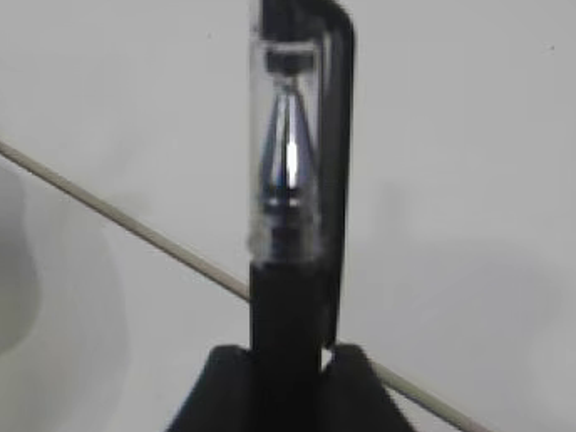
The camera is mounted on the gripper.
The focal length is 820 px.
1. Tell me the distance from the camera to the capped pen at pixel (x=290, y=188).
0.106 m
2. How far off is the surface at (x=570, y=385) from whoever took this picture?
0.289 m
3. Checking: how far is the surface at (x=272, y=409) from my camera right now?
0.112 m
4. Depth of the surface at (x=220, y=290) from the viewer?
0.325 m
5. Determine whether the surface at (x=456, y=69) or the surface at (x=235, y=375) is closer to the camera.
The surface at (x=235, y=375)
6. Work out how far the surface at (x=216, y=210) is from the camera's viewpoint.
0.353 m
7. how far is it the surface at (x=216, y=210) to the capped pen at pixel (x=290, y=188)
0.249 m
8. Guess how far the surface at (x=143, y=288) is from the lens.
0.329 m
